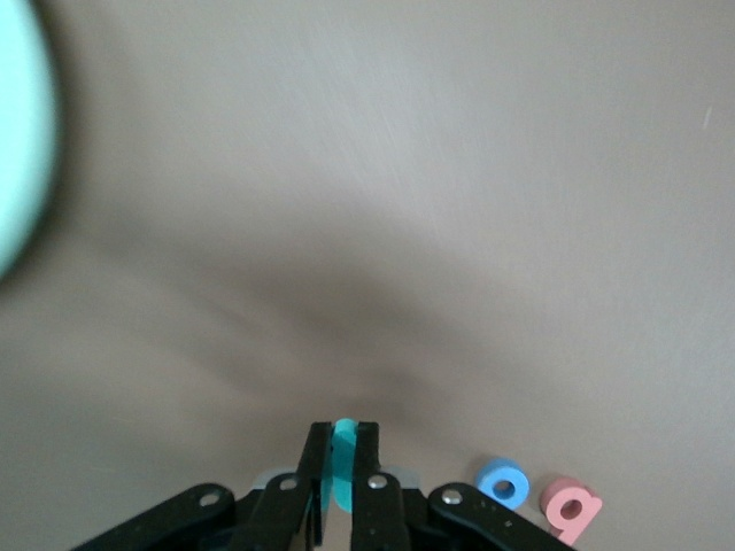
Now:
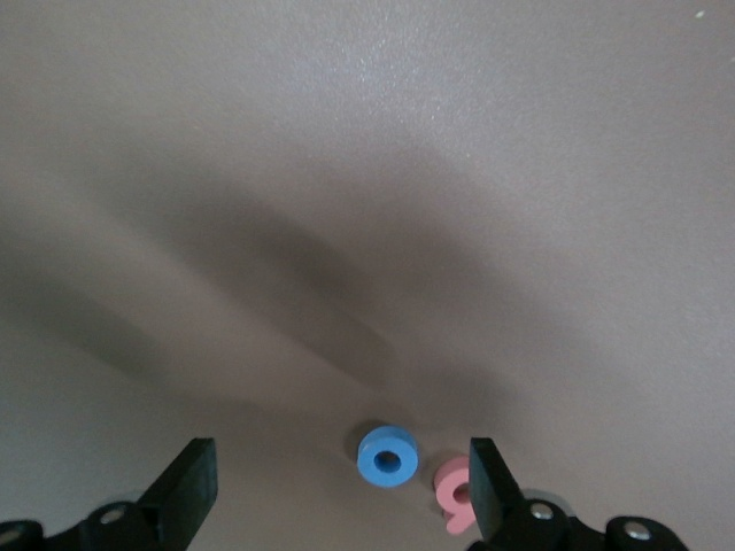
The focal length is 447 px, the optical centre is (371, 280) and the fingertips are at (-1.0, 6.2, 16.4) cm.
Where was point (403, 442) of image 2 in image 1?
[514, 470]
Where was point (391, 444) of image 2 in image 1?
[504, 473]
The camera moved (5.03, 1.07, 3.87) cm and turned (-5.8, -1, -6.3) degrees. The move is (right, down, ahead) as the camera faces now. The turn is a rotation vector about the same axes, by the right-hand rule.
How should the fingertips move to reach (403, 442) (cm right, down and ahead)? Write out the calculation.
Same point in image 1: (514, 470)
Lens distortion: small
Corrected for the turn = (514, 470) rotated by (5.8, 1, 6.3) degrees = (498, 434)
Disparity in x = 498 - 403 = 95 px
Pixels from centre = 498 - 371 = 127 px
Depth = (focal length · move right - pixels from centre · move ahead) / disparity = (447 · 5.03 - 127 · 3.87) / 95 = (2248.41 - 491.49) / 95 = 1756.92 / 95 = 18.5 cm
Right of the camera = (x - centre x) · depth / focal length = (403 - 371) · 18.5 / 447 = 1.3 cm
Down from the camera = (y - centre y) · depth / focal length = (442 - 280) · 18.5 / 447 = 6.7 cm
From the fingertips = (right, down, depth) - fingertips = (1.3, 6.7, 18.5) - (-1.0, 6.2, 16.4) = (2.3, 0.5, 2.1) cm
Would closing now pinch that exact spot? no
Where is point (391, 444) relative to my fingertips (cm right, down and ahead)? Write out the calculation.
Same point in image 1: (504, 473)
Lens distortion: small
Corrected for the turn = (504, 473) rotated by (5.8, 1, 6.3) degrees = (488, 435)
Disparity in x = 488 - 391 = 97 px
Pixels from centre = 488 - 371 = 117 px
Depth = (focal length · move right - pixels from centre · move ahead) / disparity = (447 · 5.03 - 117 · 3.87) / 97 = (2248.41 - 452.79) / 97 = 1795.62 / 97 = 18.5 cm
Right of the camera = (x - centre x) · depth / focal length = (391 - 371) · 18.5 / 447 = 0.8 cm
Down from the camera = (y - centre y) · depth / focal length = (444 - 280) · 18.5 / 447 = 6.8 cm
From the fingertips = (right, down, depth) - fingertips = (0.8, 6.8, 18.5) - (-1.0, 6.2, 16.4) = (1.8, 0.6, 2.1) cm
Would closing now pinch that exact spot? no
